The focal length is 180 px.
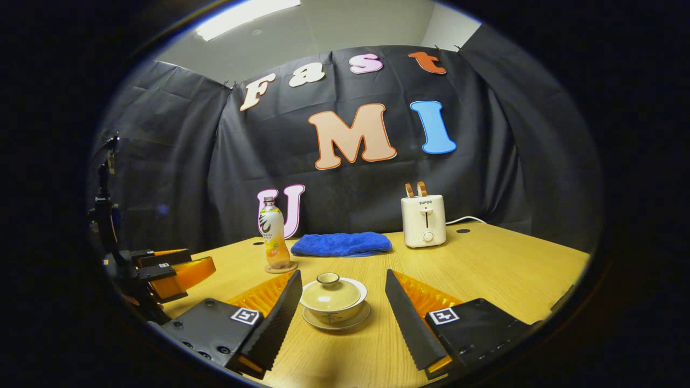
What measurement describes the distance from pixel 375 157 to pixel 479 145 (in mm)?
520

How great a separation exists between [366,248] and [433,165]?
20.27 inches

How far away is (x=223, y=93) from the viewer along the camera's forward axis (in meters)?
1.014

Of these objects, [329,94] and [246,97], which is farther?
[246,97]

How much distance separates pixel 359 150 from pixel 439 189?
1.411ft

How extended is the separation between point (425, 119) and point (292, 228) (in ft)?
3.033

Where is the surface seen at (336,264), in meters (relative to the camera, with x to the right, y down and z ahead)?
(-0.025, 0.205, 0.441)

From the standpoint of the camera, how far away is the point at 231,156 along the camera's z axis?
1.005m

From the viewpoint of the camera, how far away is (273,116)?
94.0 centimetres

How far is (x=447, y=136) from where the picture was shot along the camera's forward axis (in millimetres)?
638

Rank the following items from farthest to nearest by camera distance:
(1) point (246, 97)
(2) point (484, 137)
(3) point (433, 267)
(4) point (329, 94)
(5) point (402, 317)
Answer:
1. (1) point (246, 97)
2. (4) point (329, 94)
3. (2) point (484, 137)
4. (3) point (433, 267)
5. (5) point (402, 317)

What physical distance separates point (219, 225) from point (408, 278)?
133.6 cm

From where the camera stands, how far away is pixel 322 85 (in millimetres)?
849

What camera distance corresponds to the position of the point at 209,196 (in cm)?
100.6

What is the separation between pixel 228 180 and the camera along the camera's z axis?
39.17 inches

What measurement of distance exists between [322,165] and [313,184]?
117mm

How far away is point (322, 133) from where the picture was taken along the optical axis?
845mm

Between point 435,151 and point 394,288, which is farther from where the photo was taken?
point 435,151

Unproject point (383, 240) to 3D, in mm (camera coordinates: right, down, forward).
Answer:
(119, 148, 516)

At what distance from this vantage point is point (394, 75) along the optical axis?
2.313ft

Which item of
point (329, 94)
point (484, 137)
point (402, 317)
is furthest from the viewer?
point (329, 94)

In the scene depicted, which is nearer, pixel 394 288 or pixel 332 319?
pixel 394 288

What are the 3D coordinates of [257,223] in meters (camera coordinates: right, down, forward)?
(-0.547, 0.174, 0.965)
